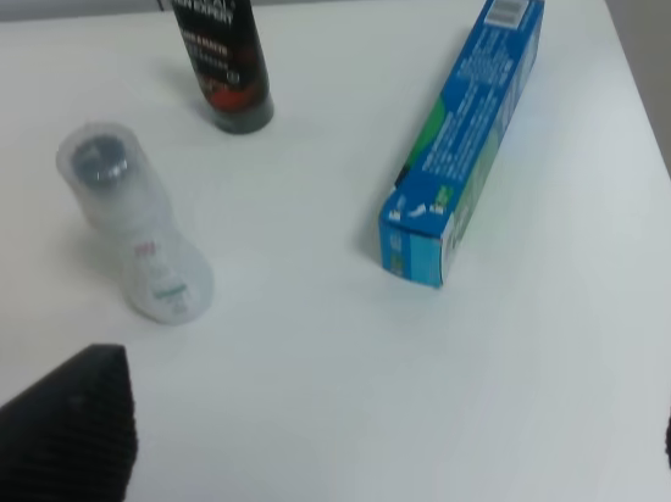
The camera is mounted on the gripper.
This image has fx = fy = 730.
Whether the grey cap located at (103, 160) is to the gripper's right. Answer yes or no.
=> No
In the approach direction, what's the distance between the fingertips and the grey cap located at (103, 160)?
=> 22.9 centimetres
